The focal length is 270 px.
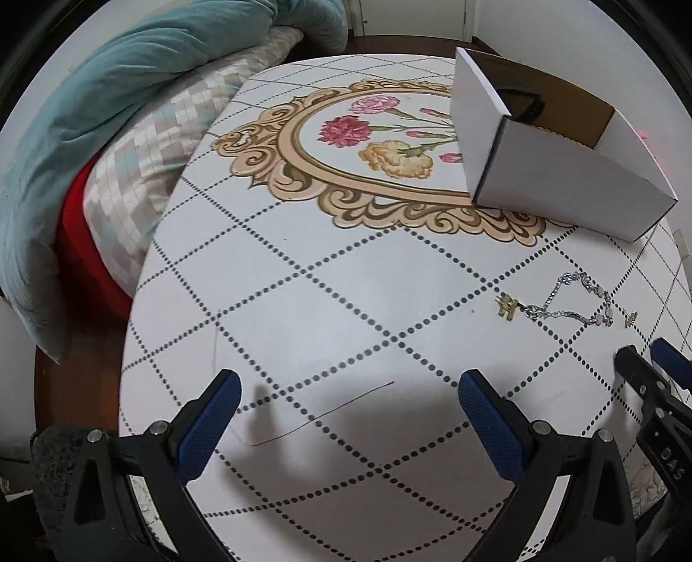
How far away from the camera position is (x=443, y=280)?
0.454 ft

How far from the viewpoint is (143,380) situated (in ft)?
0.45

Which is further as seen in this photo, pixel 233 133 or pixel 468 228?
pixel 233 133

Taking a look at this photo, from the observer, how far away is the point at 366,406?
0.12 metres

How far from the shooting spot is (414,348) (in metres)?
0.13

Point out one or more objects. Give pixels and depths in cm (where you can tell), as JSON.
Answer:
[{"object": "box", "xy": [558, 172], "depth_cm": 10.4}, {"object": "bracelet", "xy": [575, 302]}, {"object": "teal duvet", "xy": [87, 129]}, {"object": "flower medallion", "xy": [371, 143], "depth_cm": 18.2}]

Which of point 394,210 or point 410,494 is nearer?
point 410,494

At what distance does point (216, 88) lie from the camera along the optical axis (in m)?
0.26

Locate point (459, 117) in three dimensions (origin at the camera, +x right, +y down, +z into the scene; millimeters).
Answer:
(86, -137, 159)

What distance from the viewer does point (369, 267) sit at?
0.15 m

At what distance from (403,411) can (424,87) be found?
0.30 m

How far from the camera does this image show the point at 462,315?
131mm

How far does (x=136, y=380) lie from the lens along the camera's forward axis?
137 millimetres

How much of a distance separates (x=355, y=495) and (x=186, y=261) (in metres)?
0.18

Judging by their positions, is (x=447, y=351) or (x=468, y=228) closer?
(x=447, y=351)

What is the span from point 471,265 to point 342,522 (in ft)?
0.52

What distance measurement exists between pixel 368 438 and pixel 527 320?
10.6 centimetres

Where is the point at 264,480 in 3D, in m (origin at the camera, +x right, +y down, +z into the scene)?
(-0.045, 0.100, 0.111)
